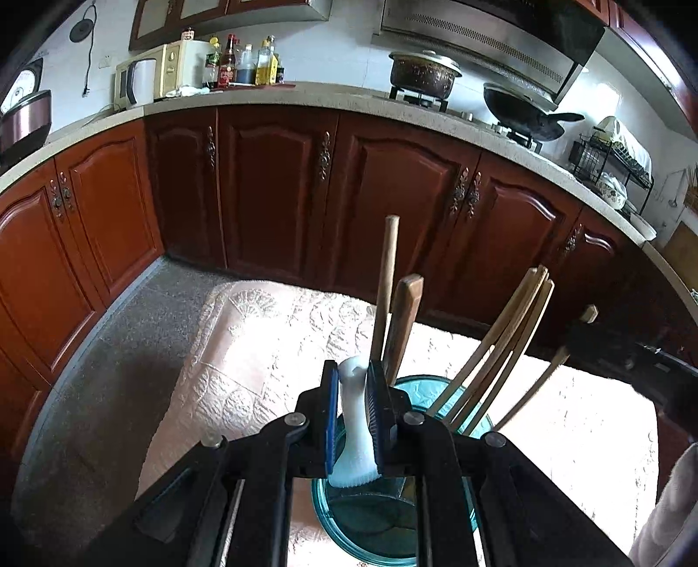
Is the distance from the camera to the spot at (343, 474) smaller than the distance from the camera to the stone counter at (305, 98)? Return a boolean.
true
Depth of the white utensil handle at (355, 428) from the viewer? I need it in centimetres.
around 12.0 centimetres
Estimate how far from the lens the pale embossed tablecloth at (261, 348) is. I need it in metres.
around 0.278 metres
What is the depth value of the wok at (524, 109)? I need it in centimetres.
around 56.2 centimetres
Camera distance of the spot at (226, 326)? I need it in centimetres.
around 29.2 centimetres
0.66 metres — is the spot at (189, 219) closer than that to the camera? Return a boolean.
false
